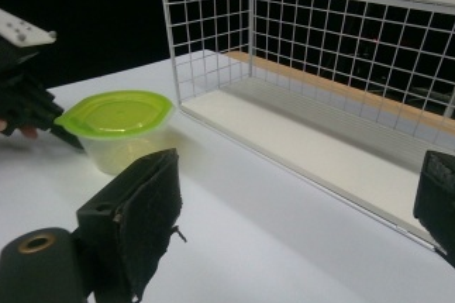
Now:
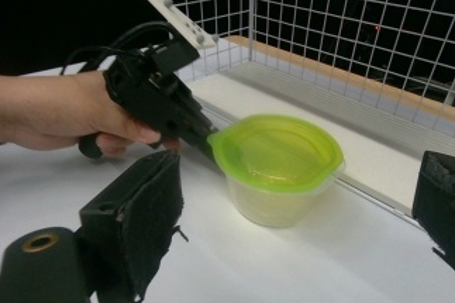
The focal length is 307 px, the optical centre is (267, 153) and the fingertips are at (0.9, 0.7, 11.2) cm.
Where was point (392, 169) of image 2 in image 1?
[393, 185]
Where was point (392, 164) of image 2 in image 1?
[393, 179]
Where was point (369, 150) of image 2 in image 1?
[370, 165]
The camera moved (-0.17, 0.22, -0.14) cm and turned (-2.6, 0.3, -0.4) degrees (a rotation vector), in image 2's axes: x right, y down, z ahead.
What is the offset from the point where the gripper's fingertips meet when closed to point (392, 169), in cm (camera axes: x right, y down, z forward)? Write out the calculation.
In image 1: (393, 185)
Lens distortion: small
Without the rotation = (393, 185) rotated by (2.6, -0.3, 0.4) degrees = (390, 172)
Disparity in y = 172 − 169 = 3 px, too small to triangulate
Depth by eye ≈ 31.8 cm
Right of the camera = (x − centre x) × depth ÷ focal length = (392 − 267) × 31.8 ÷ 307 = 12.9 cm
Down from the camera = (y − centre y) × depth ÷ focal length = (169 − 153) × 31.8 ÷ 307 = 1.7 cm
Offset = (right, down, depth) − fingertips = (12.9, 1.7, 31.8) − (0.9, 0.7, 11.2) = (12.0, 1.0, 20.6) cm
Between the fingers? no
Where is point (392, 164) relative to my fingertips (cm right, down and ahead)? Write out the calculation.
In image 1: (393, 179)
Lens distortion: small
Without the rotation = (393, 179) rotated by (2.6, -0.3, 0.4) degrees = (391, 166)
Disparity in y = 166 − 164 = 2 px, too small to triangulate
Depth by eye ≈ 32.6 cm
Right of the camera = (x − centre x) × depth ÷ focal length = (392 − 267) × 32.6 ÷ 307 = 13.3 cm
Down from the camera = (y − centre y) × depth ÷ focal length = (164 − 153) × 32.6 ÷ 307 = 1.2 cm
Offset = (right, down, depth) − fingertips = (13.3, 1.2, 32.6) − (0.9, 0.7, 11.2) = (12.4, 0.5, 21.4) cm
Between the fingers? no
